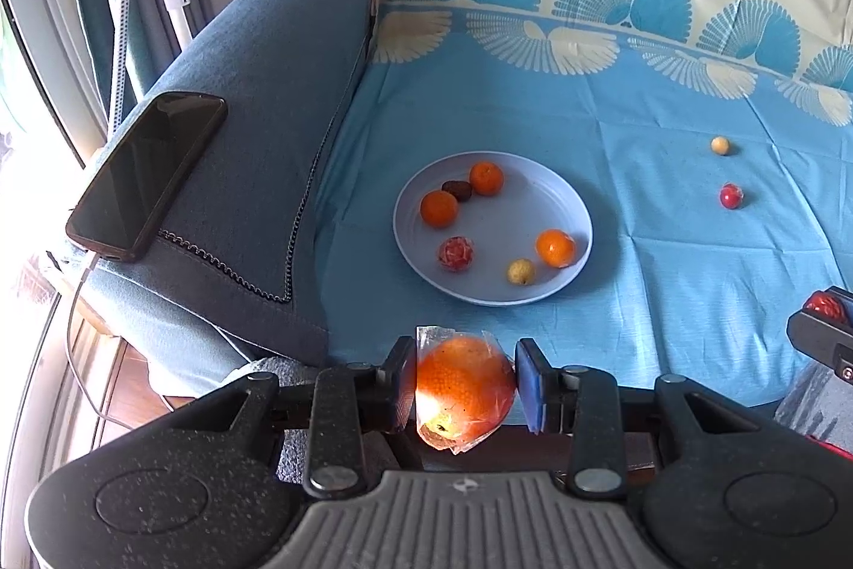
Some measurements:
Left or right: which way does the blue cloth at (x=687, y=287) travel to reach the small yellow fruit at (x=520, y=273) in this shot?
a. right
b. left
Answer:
b
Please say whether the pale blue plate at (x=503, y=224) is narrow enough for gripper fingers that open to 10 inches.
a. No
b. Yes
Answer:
b
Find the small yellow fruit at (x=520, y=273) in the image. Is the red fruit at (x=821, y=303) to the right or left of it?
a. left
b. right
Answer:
b
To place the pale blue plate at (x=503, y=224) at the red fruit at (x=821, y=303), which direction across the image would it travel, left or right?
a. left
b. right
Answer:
b
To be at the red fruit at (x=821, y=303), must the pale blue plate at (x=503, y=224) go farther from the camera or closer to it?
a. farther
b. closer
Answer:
b
